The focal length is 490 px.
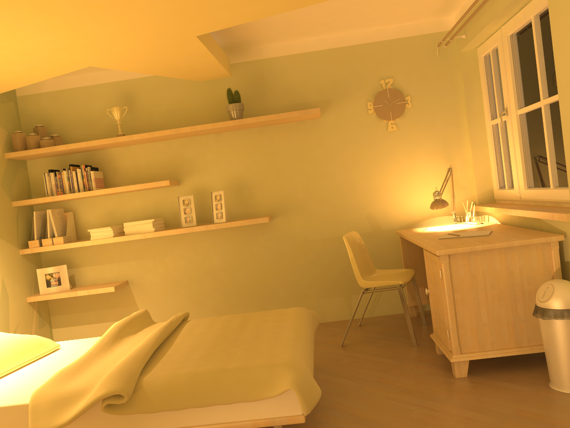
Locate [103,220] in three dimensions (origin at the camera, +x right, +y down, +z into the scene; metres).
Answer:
(-1.60, 0.06, 4.33)

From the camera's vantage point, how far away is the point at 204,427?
2.10 m

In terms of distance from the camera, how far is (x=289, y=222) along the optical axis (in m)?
4.24

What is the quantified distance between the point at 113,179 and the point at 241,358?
104 inches

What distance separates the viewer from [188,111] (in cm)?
425

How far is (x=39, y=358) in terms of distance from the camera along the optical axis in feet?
9.34

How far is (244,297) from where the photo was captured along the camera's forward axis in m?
4.29

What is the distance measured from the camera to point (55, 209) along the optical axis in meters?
4.17

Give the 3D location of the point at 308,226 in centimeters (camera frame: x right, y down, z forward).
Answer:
(20, 11, 423)

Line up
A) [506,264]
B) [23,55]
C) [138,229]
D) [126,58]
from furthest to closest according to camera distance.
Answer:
[138,229] > [126,58] > [23,55] > [506,264]

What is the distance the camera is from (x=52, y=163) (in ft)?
14.2

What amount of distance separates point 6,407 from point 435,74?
3724mm

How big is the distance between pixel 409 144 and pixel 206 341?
2.47 m

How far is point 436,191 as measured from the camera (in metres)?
3.69

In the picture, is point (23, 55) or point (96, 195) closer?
point (23, 55)

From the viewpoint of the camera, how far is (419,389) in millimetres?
2650

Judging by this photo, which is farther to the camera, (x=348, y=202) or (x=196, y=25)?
(x=348, y=202)

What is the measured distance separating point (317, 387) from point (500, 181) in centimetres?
263

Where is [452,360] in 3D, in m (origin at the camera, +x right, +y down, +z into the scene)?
(0.92, 0.80, 2.72)

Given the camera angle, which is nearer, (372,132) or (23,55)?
(23,55)

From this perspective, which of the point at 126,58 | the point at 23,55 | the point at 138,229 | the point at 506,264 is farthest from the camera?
the point at 138,229

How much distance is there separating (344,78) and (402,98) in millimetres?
513

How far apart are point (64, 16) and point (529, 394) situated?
2958 mm
